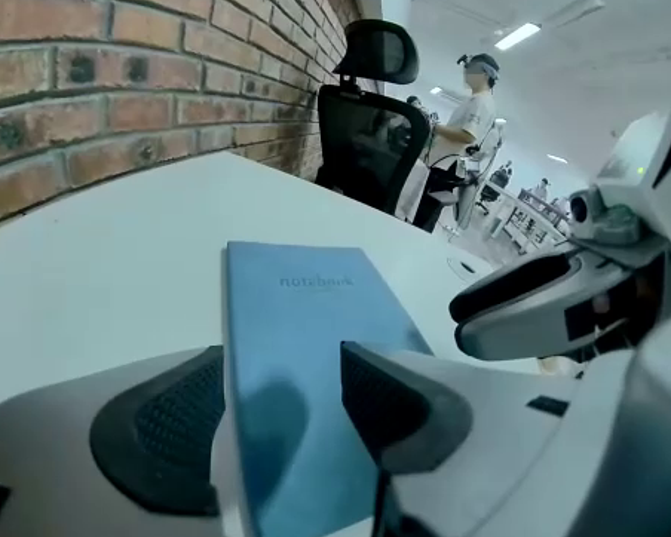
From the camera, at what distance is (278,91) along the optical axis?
1.634 feet

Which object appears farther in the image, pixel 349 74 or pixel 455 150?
pixel 455 150

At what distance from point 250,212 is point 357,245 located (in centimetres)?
14.0

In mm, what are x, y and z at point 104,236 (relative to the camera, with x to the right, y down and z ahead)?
(-204, -23, 135)

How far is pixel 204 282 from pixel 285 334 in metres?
0.075

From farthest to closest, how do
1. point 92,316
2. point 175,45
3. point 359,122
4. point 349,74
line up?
point 359,122 → point 349,74 → point 175,45 → point 92,316

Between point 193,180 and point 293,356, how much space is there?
0.285 meters

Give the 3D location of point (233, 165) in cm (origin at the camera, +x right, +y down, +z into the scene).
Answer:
(-18.3, -19.1, 35.7)

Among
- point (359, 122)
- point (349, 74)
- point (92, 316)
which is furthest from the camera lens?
point (359, 122)

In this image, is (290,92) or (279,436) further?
(290,92)

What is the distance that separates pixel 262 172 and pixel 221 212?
18.0 cm

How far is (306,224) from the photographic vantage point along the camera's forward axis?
0.920 feet

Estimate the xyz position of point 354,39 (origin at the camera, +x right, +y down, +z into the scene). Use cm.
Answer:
(10.2, -72.2, 51.6)

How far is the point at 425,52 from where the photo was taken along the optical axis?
2.834m

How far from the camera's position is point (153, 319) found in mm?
115

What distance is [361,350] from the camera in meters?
0.093

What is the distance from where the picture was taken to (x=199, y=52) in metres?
0.214

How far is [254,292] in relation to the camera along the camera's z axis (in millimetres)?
163

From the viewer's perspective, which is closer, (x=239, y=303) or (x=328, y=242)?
(x=239, y=303)

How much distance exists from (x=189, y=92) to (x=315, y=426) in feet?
1.465

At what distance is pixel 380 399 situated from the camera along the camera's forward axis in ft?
0.237

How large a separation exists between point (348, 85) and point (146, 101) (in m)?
0.609

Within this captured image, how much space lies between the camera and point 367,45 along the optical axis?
0.494m
